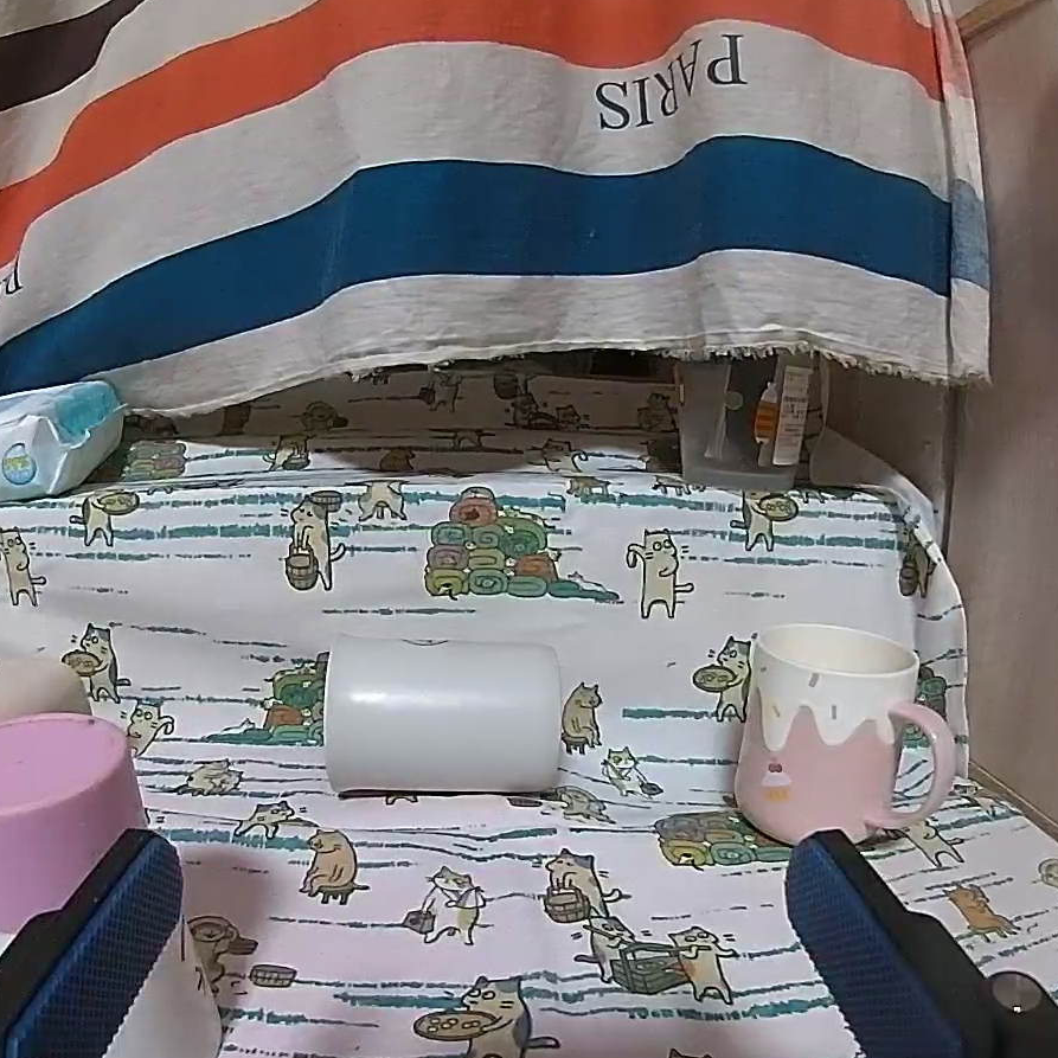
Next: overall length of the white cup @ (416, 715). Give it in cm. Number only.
10.9
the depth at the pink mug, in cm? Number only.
28.8
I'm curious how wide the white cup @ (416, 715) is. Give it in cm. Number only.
7.3
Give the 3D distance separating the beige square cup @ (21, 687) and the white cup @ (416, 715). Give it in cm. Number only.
20.1
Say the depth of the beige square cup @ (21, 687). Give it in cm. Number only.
31.0
